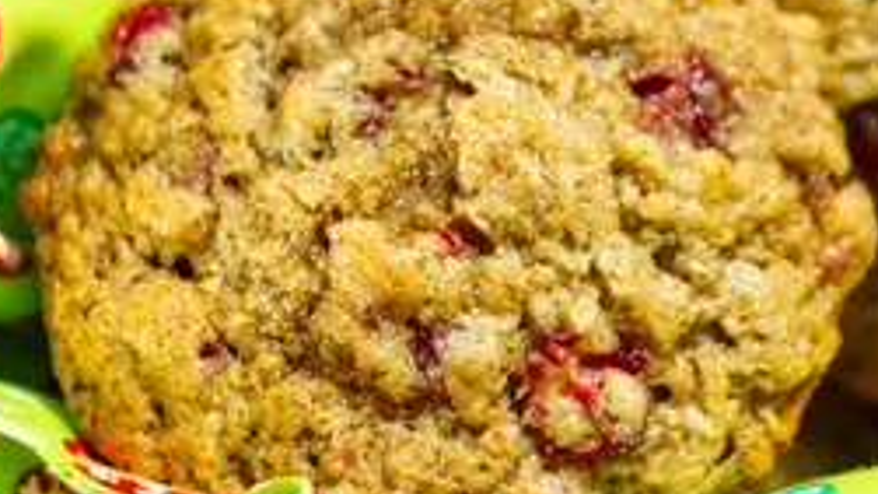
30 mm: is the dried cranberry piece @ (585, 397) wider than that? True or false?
False

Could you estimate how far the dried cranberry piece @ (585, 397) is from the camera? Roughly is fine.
303 mm

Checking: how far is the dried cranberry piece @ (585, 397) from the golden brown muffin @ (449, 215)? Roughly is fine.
21 mm

